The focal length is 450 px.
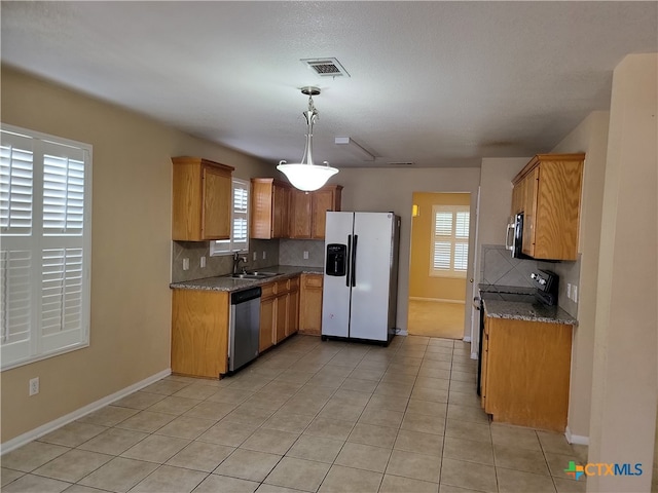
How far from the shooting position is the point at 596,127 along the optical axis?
3238mm

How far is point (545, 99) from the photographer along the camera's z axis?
302 centimetres

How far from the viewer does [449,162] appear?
598 cm

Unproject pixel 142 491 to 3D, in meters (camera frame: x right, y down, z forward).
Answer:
(-1.04, 1.37, 2.53)

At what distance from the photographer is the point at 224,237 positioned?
493 cm

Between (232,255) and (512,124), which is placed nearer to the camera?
(512,124)

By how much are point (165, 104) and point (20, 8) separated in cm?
150

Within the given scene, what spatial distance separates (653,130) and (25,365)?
12.9ft

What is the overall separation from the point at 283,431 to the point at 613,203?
2611mm

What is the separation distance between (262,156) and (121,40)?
12.5 feet

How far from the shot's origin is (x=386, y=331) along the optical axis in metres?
5.93

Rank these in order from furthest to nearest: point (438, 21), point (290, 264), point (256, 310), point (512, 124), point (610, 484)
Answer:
point (290, 264) > point (256, 310) > point (512, 124) > point (610, 484) > point (438, 21)

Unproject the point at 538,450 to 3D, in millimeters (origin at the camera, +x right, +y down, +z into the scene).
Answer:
(1472, 1436, 3180)

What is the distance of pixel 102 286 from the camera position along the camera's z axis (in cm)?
360

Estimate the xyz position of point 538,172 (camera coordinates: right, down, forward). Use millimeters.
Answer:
(1622, -578, 3504)

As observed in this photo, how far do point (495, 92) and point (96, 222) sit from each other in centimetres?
304

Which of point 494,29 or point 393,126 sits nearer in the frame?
point 494,29

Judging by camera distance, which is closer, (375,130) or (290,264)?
(375,130)

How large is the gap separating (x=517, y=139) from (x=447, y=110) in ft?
4.20

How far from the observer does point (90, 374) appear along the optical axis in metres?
3.53

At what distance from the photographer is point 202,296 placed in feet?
14.7

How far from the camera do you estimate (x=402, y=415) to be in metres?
3.72

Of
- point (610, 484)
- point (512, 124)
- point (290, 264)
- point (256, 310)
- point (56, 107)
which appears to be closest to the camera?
point (610, 484)
